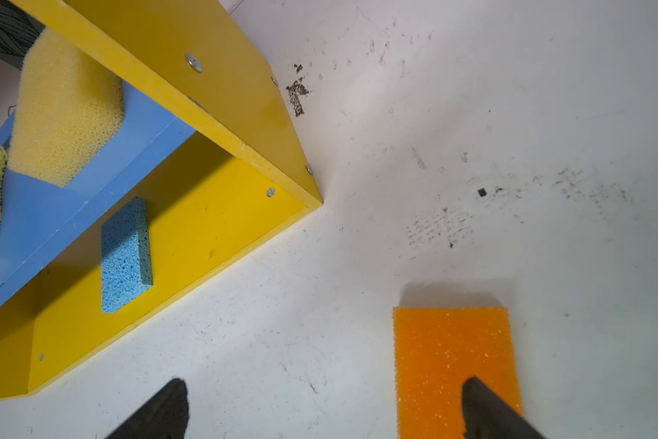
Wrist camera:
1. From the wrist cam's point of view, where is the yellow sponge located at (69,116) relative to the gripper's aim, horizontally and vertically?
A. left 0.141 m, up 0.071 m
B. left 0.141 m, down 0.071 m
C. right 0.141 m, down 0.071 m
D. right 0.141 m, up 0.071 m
A. left 0.141 m, up 0.071 m
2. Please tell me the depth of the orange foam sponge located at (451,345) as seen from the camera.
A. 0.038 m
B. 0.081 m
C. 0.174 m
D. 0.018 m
C. 0.174 m
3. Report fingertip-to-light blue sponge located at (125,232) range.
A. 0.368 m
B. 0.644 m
A. 0.368 m
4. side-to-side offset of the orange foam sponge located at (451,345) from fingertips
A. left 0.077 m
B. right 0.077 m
B. right 0.077 m
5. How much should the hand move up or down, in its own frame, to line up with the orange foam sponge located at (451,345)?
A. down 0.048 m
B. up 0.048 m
A. down 0.048 m
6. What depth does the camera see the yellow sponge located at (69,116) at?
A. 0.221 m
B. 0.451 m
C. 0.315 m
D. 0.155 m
D. 0.155 m
